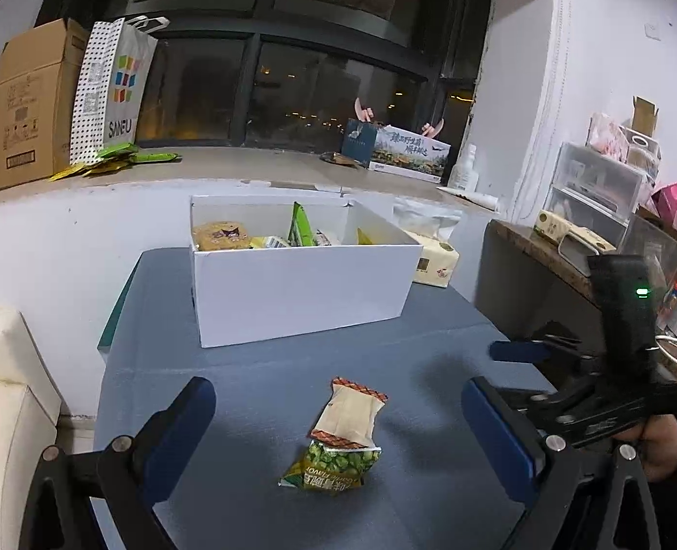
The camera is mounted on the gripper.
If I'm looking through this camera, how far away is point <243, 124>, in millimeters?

Around 895 mm.

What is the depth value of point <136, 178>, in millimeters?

Close to 433 mm.

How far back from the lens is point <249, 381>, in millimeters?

Approximately 280 mm.

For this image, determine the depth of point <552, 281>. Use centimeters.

111 cm or so.

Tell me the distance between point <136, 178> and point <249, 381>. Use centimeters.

Best guess: 43 cm.

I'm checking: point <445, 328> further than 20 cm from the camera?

yep

